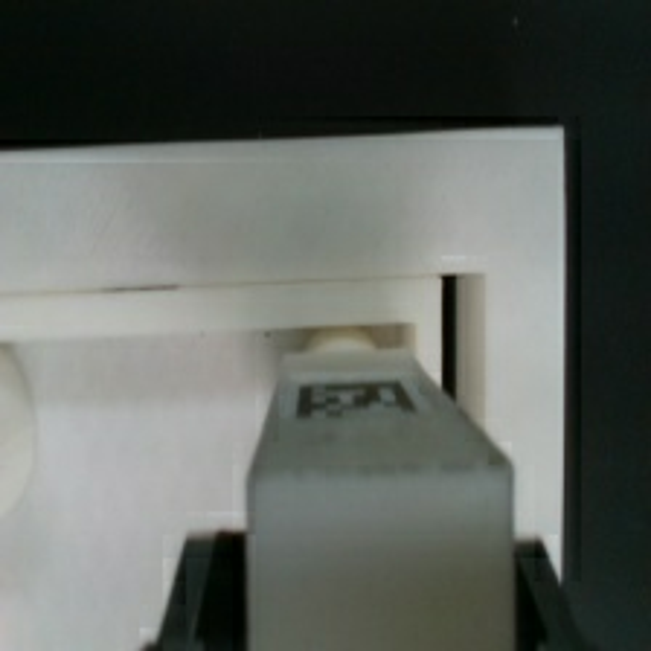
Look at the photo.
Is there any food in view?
No, there isn't any
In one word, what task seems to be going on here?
Assembly
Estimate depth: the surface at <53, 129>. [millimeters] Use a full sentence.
The camera sees the surface at <53, 129> at a depth of 145 millimetres.
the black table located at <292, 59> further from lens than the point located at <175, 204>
yes
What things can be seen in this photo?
White frame and panel, pale block, marker tag, dark gripper fingers, black surface
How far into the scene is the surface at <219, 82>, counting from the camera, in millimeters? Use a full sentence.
From where the picture was taken, the surface at <219, 82> is about 144 millimetres away.
